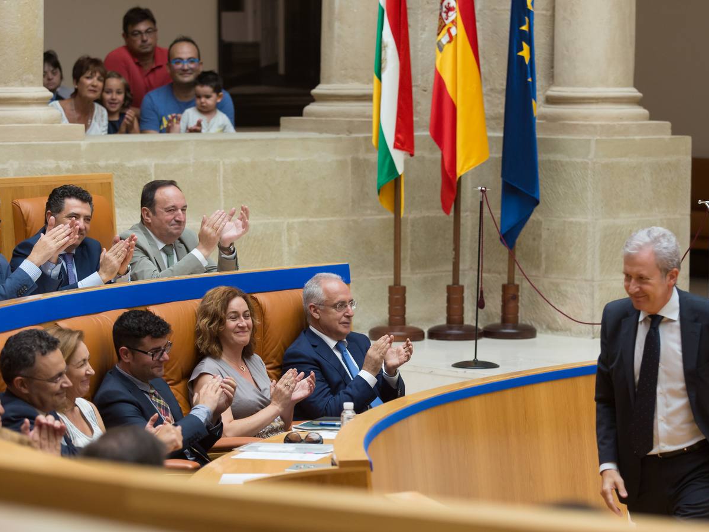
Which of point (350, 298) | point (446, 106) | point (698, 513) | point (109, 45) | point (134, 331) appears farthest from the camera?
point (109, 45)

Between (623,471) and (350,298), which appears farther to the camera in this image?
(350,298)

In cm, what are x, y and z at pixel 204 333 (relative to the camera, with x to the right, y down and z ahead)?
(-58, 26, 923)

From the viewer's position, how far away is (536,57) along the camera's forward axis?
15665mm

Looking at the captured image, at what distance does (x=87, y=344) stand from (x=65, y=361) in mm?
1373

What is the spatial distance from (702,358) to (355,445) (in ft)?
3.58

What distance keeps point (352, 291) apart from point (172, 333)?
20.8 ft

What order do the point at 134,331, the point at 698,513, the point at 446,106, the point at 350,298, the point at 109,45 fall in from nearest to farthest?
the point at 698,513, the point at 134,331, the point at 350,298, the point at 446,106, the point at 109,45

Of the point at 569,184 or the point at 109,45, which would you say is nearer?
the point at 569,184

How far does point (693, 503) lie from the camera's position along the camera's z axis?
269 inches

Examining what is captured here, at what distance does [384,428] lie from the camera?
729cm

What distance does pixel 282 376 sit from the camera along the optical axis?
32.0 feet

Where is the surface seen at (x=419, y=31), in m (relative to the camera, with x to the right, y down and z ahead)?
(0.43, -1.54, 15.72)

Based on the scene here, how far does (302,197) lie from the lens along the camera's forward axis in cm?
1489

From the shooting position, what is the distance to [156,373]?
818cm

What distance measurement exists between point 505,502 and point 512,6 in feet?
21.3

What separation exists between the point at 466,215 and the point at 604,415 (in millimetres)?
8850

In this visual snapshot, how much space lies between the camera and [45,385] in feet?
22.3

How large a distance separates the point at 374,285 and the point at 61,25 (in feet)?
18.1

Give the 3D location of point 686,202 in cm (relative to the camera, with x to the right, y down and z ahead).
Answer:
(217, -42, 1561)

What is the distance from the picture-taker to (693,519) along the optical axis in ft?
22.3

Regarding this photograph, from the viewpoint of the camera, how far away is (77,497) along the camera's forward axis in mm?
2146
